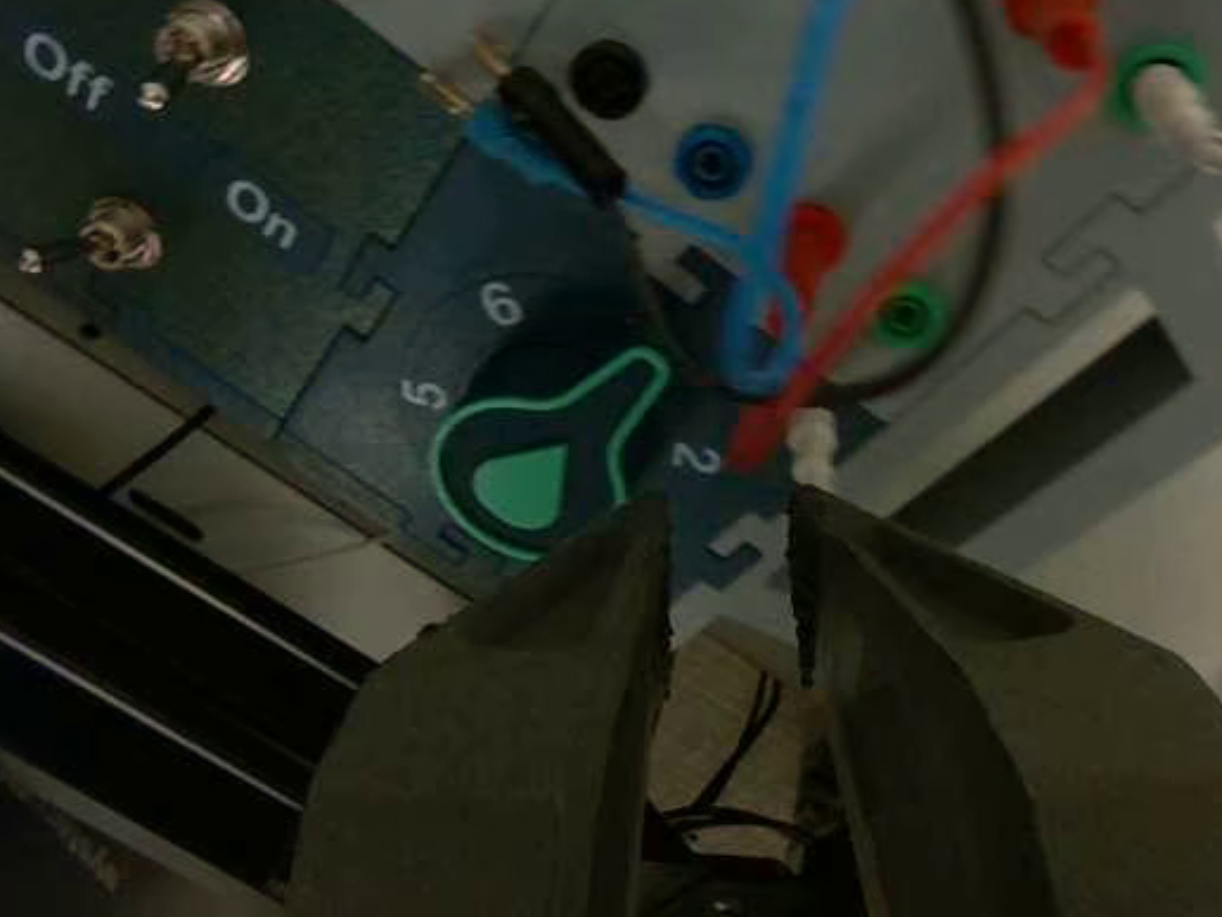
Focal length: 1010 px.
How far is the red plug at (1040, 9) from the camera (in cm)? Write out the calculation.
True size: about 1.3 cm
Edge pixels: (1005, 11), (1097, 8)
Size in the image = sqrt((1097 - 1005)^2 + (11 - 8)^2) = 92 px
Depth = focal length * true size / size in the image = 1010 * 1.3 / 92 = 14.3 cm
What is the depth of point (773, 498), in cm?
21.8
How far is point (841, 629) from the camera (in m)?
0.12
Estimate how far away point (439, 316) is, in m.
0.21
